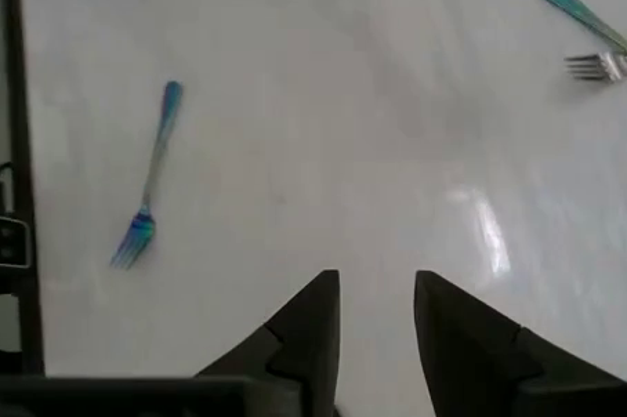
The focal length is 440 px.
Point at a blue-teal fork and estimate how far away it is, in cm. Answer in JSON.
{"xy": [142, 227], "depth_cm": 39.9}
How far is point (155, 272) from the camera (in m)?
0.392
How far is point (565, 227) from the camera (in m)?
0.353
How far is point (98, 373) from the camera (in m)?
0.376
